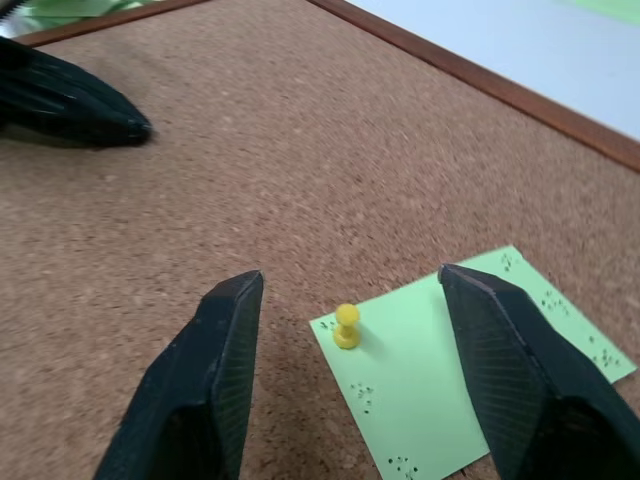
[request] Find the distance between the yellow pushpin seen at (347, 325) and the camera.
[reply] I'd estimate 11.0 centimetres.
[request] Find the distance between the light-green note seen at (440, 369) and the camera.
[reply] I'd estimate 11.1 centimetres.
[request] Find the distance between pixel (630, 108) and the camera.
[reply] I'd estimate 20.7 centimetres.
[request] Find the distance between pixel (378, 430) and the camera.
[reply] I'd estimate 10.1 centimetres.
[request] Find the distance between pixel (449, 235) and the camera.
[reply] I'd estimate 14.2 centimetres.
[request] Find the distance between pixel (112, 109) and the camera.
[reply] I'd estimate 17.1 centimetres.
